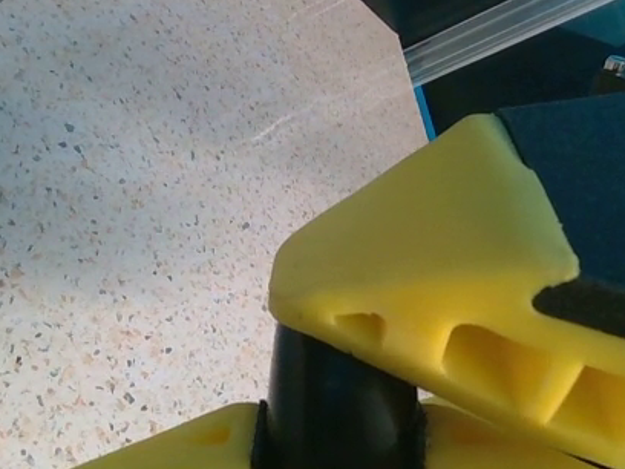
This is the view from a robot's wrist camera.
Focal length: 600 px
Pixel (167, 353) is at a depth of 24.2cm.
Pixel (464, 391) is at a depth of 6.9cm.
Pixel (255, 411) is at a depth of 8.9cm.
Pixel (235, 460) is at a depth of 7.6cm.
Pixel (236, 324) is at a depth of 28.5cm.
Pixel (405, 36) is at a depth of 72.1cm.
